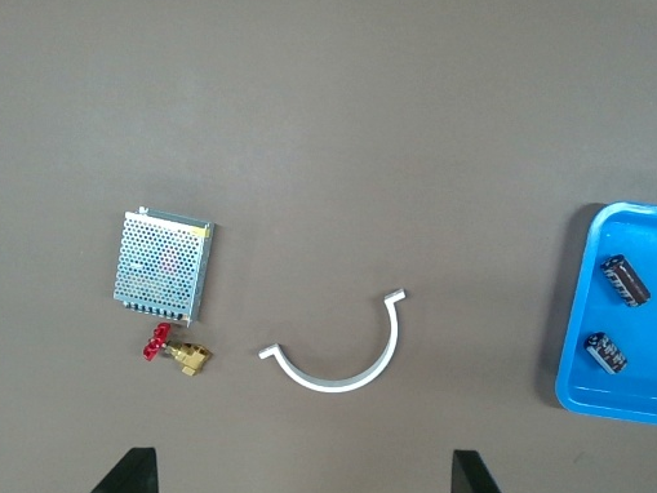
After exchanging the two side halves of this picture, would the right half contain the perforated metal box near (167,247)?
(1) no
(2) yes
2
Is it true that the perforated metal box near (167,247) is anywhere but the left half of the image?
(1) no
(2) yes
1
